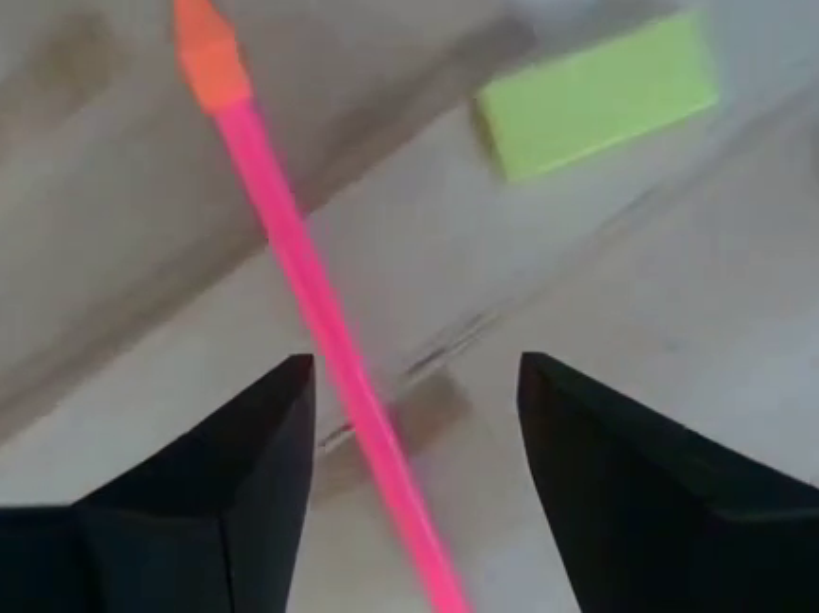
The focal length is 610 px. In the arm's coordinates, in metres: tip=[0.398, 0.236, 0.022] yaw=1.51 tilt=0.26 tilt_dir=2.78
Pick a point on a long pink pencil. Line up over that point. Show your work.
Long pink pencil: pixel (207, 42)
Where the gripper would land: (407, 347)
Gap right in the picture: about -0.040 m
Gap up in the picture: about 0.062 m
Picture right, in the arm's axes = (cos(yaw), sin(yaw)) = (cos(1.51), sin(1.51)) = (0.061, 0.998)
Picture up, in the arm's axes = (-sin(yaw), cos(yaw)) = (-0.998, 0.061)
Move = gap right * picture right + gap up * picture up = -0.040 * (0.061, 0.998) + 0.062 * (-0.998, 0.061) = (-0.064, -0.036) m
Goal = tip + move = (0.398, 0.236) + (-0.064, -0.036) = (0.334, 0.200) m
Distance to move = sqrt((-0.064)^2 + (-0.036)^2) = 0.073 m
Lined up before moving (within 0.02 m)? 0.073 >= 0.02, so no
